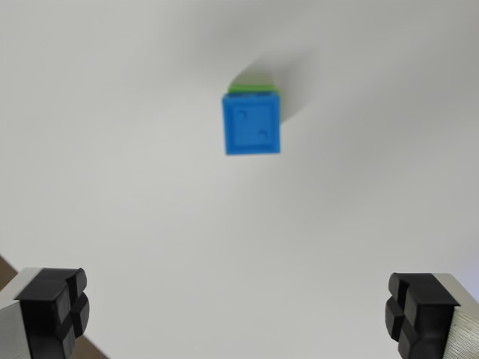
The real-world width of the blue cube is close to 5.2 centimetres.
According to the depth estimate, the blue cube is 35.5 centimetres from the camera.
